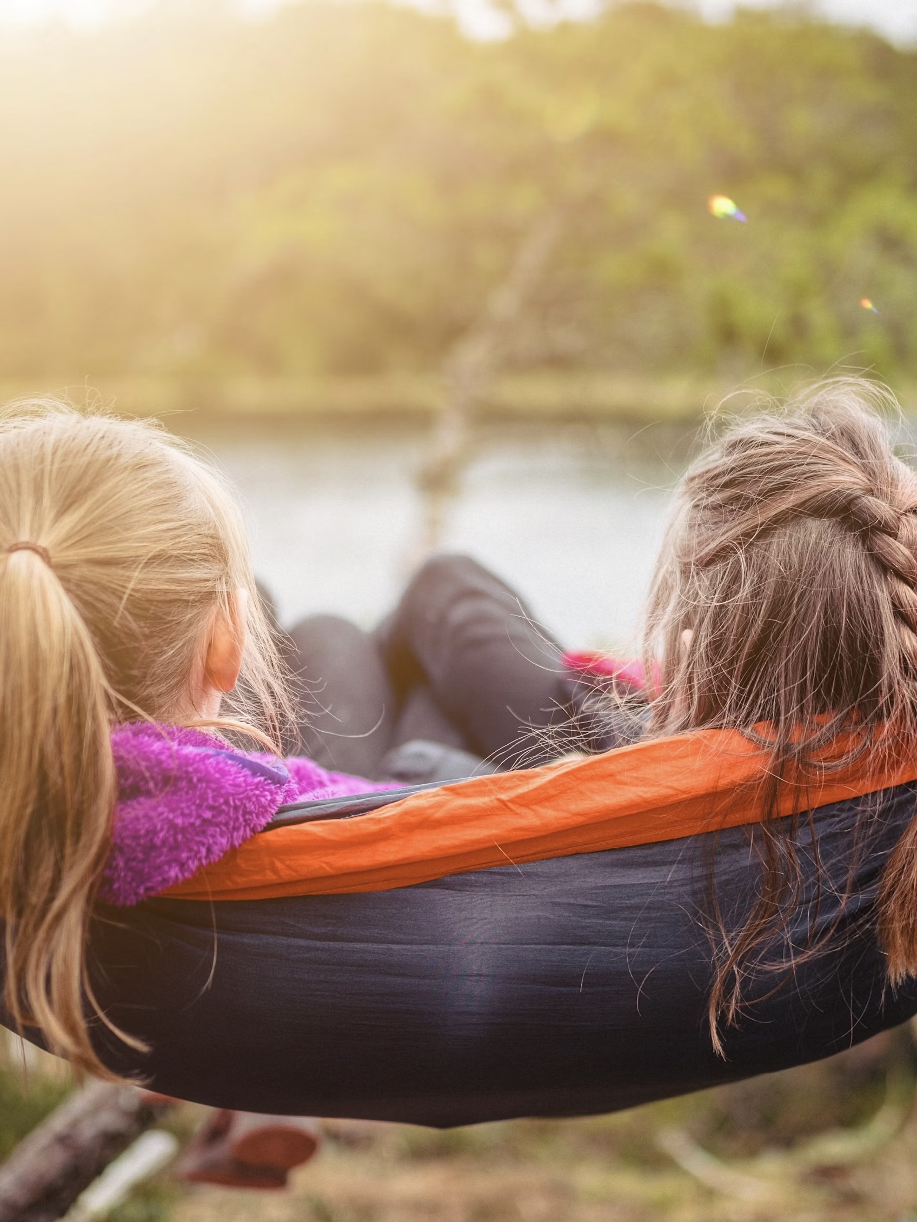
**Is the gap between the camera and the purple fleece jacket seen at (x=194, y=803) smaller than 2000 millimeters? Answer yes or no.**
Yes

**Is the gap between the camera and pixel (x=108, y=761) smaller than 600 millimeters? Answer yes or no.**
No

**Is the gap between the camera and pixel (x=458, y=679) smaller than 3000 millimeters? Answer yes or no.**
Yes

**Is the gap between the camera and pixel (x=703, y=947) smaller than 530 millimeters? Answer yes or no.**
No

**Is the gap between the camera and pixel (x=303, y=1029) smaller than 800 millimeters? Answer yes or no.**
No

